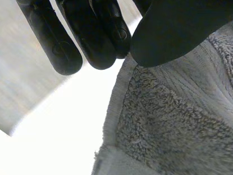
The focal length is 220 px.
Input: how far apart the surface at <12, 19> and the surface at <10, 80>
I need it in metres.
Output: About 0.177 metres.
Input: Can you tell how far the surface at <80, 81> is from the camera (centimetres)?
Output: About 66.2 centimetres.
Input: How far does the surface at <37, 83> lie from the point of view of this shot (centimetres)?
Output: About 69.1 centimetres.
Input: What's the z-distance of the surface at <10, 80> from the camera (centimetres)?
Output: About 65.8 centimetres.
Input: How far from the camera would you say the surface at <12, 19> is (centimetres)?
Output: About 59.9 centimetres.
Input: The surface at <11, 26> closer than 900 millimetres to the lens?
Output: Yes.
